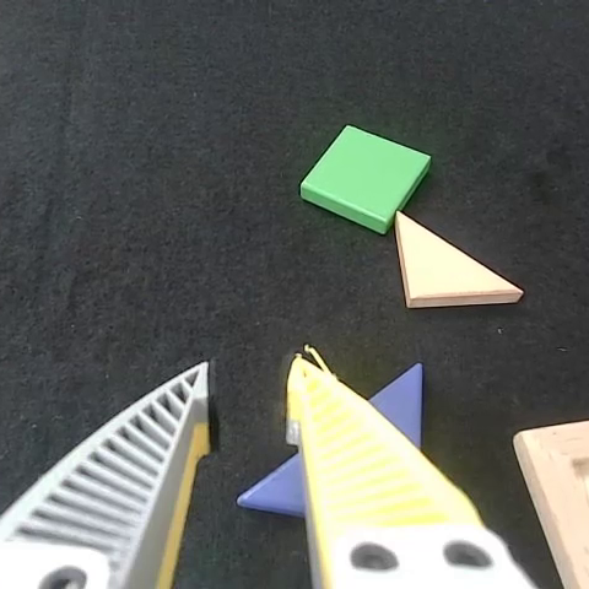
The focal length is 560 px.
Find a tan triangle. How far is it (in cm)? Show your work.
Position in the image: (449, 271)
Endpoints: (425, 307), (460, 252)
Size in pixels = sqrt((460 - 425)^2 + (307 - 252)^2) = 65 px
Physical size: about 2.2 cm
Distance from the camera = focal length * physical size / size in pixels = 560 * 2.2 / 65 = 19.0 cm
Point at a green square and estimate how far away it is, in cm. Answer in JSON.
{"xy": [365, 179], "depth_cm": 20.2}
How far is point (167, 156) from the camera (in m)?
0.228
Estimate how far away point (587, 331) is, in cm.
17.3
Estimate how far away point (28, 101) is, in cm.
25.3
